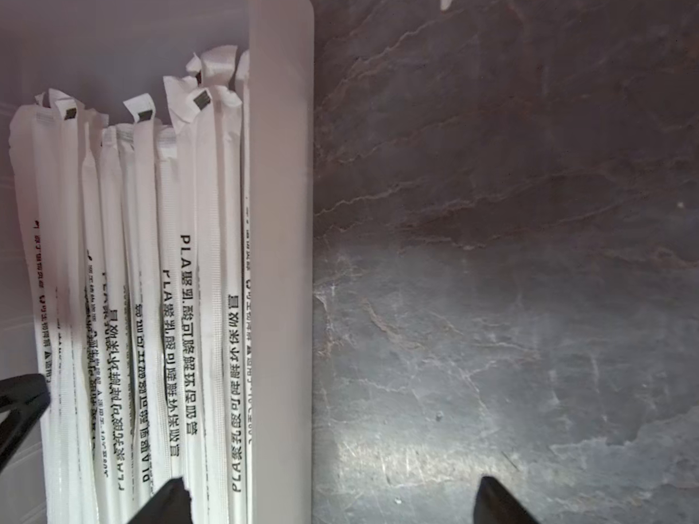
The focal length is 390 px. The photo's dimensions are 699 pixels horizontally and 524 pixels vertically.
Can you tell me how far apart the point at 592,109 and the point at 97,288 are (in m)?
0.237

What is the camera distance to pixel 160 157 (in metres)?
0.183

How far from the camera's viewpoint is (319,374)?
0.595 ft

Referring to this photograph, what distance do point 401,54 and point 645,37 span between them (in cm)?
8.6

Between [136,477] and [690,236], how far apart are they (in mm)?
274

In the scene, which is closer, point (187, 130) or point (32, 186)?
point (187, 130)

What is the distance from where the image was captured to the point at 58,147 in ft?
0.649

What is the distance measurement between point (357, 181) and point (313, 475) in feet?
0.438

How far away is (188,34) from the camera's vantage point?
0.185 metres

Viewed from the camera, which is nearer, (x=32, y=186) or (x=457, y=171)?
(x=457, y=171)

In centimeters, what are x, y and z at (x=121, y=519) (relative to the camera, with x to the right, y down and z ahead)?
(-12.9, 13.6, 20.2)

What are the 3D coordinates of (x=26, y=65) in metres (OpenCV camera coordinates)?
(-0.180, -0.101, 0.209)

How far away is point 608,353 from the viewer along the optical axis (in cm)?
15.5

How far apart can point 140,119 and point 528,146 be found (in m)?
0.175

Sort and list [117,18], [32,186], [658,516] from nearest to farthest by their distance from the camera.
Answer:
1. [658,516]
2. [117,18]
3. [32,186]

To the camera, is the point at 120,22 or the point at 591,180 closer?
the point at 591,180

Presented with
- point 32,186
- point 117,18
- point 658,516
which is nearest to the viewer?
point 658,516

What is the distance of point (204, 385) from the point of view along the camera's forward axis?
18.3 cm

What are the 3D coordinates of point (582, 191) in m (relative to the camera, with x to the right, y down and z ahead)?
(0.088, -0.025, 0.154)

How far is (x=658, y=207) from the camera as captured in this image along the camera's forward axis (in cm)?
14.9

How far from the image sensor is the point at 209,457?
183 mm

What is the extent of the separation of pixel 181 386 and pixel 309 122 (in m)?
0.136

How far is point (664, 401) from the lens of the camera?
151 mm
